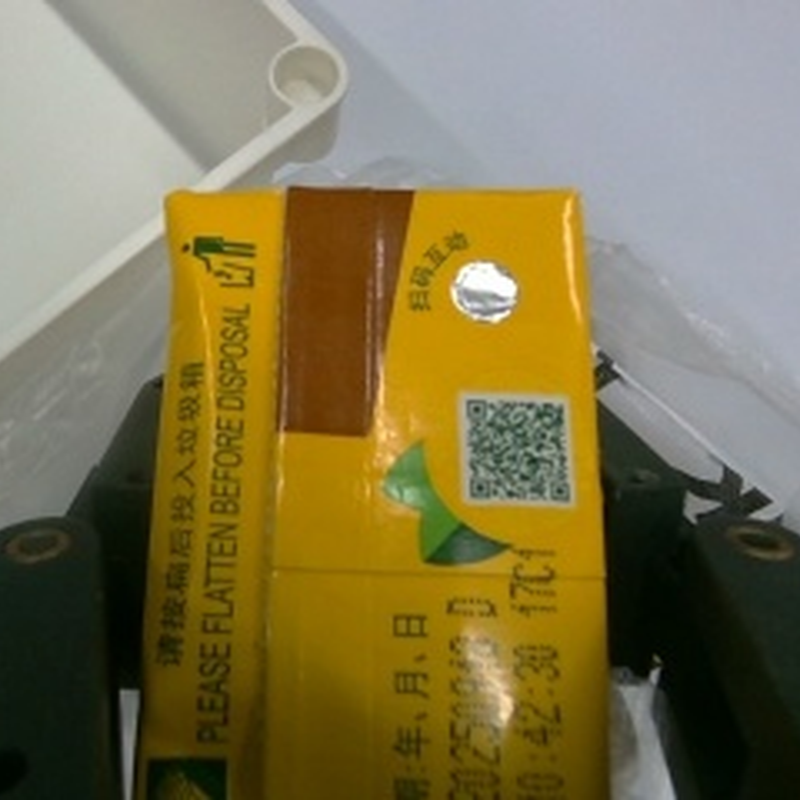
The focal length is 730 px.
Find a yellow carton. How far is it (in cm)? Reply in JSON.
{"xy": [378, 605], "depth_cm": 7.0}
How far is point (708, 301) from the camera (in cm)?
24.5
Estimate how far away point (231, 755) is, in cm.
6.9
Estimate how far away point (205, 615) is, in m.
0.072
